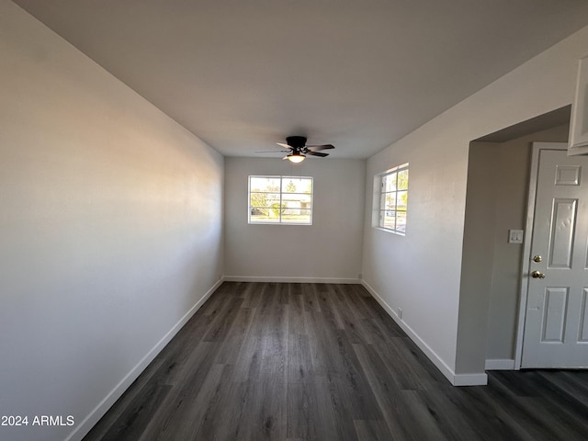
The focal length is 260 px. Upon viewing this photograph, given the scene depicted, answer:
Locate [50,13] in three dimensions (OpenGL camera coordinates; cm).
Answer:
(-120, 102, -129)

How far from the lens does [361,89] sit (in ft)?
6.61

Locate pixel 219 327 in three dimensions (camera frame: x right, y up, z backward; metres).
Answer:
(-0.93, -1.34, -3.28)

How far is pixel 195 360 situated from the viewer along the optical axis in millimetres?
2572

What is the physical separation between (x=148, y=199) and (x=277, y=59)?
1.69 metres

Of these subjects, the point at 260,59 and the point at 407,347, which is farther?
the point at 407,347

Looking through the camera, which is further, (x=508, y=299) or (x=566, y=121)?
(x=508, y=299)

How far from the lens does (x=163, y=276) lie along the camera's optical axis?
2.76 m

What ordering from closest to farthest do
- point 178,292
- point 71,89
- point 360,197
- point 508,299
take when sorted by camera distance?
1. point 71,89
2. point 508,299
3. point 178,292
4. point 360,197

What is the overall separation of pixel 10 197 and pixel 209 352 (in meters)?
2.14

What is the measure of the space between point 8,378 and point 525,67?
327cm

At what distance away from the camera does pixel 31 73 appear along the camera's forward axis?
1324mm

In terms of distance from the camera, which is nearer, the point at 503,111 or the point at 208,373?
the point at 503,111

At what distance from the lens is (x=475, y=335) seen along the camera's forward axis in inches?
89.7

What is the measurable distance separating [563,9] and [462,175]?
1230 millimetres

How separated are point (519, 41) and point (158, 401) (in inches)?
131

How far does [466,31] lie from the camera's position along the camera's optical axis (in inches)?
52.5

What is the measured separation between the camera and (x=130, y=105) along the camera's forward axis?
2137 millimetres

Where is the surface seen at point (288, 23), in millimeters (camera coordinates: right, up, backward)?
(-30, 985, -1312)

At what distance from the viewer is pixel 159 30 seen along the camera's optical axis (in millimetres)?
1391

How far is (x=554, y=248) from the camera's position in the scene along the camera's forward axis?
2.43 metres

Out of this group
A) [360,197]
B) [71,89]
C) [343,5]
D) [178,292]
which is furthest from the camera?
[360,197]

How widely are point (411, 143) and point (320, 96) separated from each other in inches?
64.5
